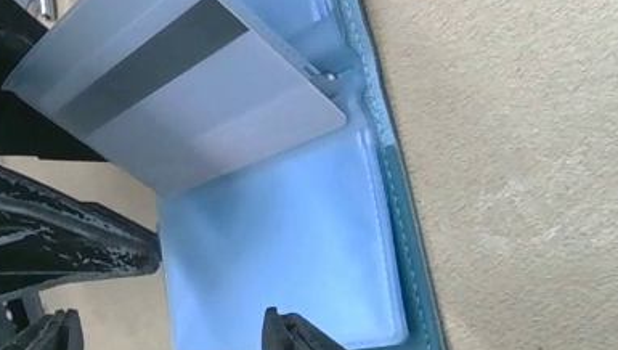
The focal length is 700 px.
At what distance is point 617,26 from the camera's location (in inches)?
5.59

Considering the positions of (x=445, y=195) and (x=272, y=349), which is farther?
(x=445, y=195)

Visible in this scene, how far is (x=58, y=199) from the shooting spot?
0.181m

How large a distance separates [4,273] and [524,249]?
0.138 metres

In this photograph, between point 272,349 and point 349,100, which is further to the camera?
point 349,100

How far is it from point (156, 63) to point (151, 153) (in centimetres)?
4.1

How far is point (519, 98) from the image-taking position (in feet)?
0.511

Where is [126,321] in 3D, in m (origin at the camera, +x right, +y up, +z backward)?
(-0.073, -0.059, -0.272)

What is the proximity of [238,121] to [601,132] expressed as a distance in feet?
0.287

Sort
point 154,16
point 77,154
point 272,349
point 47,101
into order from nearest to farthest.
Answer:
point 272,349, point 154,16, point 47,101, point 77,154

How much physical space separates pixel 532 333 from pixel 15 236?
130 mm

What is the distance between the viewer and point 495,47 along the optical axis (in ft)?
0.522

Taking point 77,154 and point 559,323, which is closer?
point 559,323

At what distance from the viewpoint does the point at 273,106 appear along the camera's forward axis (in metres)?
0.183

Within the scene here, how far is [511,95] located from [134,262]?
10.7 centimetres

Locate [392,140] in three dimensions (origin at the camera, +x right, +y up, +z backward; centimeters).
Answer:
(1.9, 0.8, -17.6)

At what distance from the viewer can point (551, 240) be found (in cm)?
15.2

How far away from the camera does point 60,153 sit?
22.5cm

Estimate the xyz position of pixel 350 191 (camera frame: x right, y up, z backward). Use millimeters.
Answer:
(10, -4, -181)

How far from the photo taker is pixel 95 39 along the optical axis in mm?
172

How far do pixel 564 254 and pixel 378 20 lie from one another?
71 mm

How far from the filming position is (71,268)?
0.628 feet

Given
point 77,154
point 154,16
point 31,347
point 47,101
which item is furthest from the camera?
point 77,154
